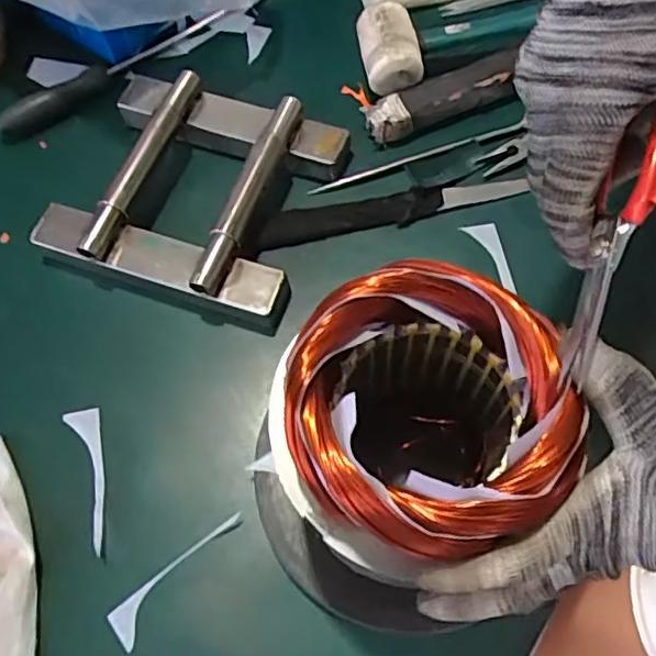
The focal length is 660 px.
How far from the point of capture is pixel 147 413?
0.468 metres

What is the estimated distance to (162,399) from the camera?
473 mm

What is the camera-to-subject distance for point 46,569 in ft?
1.388

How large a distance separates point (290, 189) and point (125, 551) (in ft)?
0.967

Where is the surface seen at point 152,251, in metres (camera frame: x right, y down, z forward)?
(-0.129, -0.057, 0.483)

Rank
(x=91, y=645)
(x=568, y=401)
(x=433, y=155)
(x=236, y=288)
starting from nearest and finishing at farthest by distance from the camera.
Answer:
(x=568, y=401), (x=91, y=645), (x=236, y=288), (x=433, y=155)

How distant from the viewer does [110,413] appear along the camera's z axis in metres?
0.465

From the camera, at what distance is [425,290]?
0.994 ft

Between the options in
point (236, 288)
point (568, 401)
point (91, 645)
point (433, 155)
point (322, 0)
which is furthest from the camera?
point (322, 0)

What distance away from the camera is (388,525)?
27.2 cm

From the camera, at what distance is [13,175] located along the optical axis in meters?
0.547

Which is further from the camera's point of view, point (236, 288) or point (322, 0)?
point (322, 0)

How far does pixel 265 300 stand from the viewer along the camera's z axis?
1.531ft

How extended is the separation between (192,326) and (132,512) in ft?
0.453

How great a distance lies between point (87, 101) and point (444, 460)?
0.418 meters

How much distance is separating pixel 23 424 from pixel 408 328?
29.5 centimetres

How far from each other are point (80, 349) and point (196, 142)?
0.643ft

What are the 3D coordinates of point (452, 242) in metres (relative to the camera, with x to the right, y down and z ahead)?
(0.098, -0.068, 0.515)

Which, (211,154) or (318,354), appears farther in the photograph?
(211,154)

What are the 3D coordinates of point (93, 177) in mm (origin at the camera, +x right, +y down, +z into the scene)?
(-193, -124, 541)

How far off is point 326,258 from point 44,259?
8.72 inches

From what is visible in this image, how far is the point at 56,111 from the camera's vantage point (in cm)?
55.4

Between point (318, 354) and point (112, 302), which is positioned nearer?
point (318, 354)
